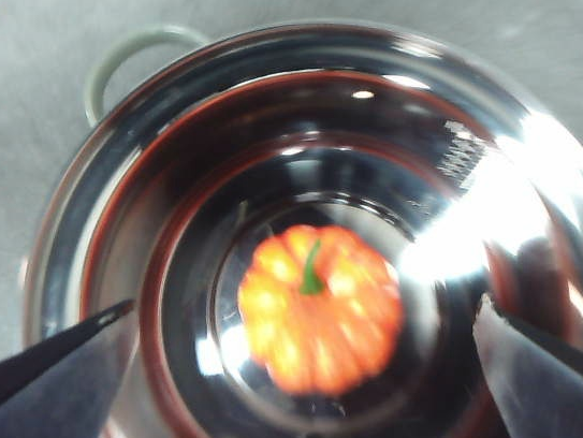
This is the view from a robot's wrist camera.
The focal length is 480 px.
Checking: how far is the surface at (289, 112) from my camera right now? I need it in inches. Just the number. 9.5
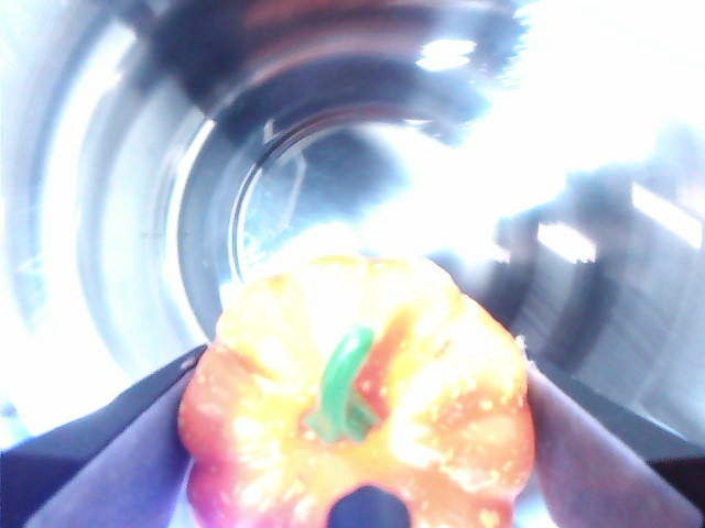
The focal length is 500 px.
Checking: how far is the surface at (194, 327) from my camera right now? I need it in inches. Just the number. 9.6
